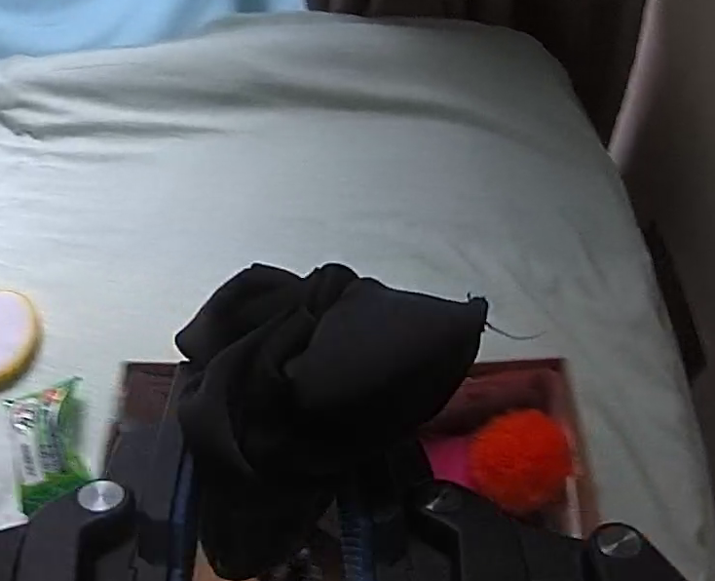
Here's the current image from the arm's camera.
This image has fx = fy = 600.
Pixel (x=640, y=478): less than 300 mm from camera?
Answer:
No.
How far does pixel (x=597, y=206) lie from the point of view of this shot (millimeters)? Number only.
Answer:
603
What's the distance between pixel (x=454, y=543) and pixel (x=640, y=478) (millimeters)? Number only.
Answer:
439
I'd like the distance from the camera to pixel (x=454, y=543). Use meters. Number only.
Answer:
0.07
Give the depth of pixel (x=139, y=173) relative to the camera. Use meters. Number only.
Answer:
0.65
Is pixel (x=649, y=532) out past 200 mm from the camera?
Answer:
Yes.
